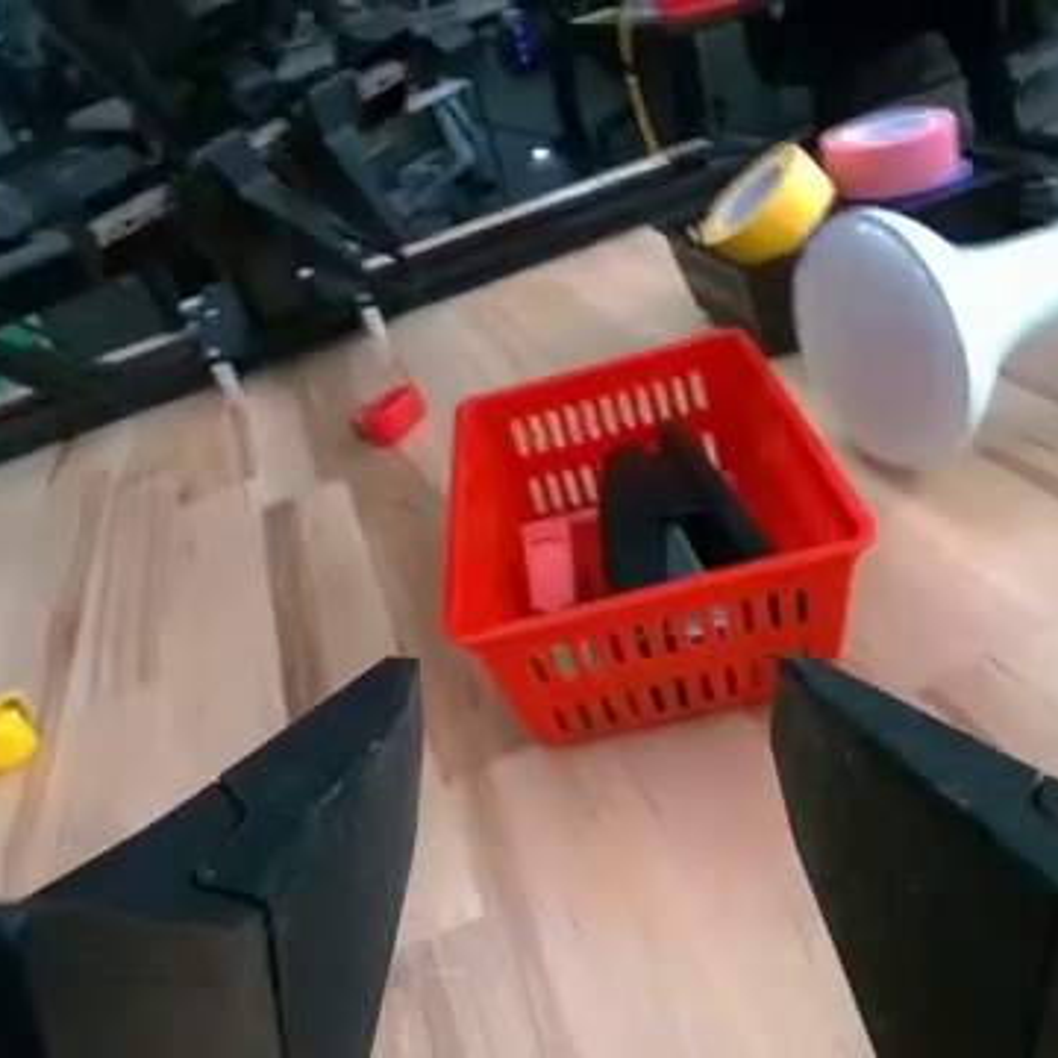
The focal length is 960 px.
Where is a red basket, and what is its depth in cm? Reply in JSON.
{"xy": [624, 662], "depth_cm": 26.3}
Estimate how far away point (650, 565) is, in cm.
29.7
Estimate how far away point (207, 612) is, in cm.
41.4
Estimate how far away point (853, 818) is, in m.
0.085
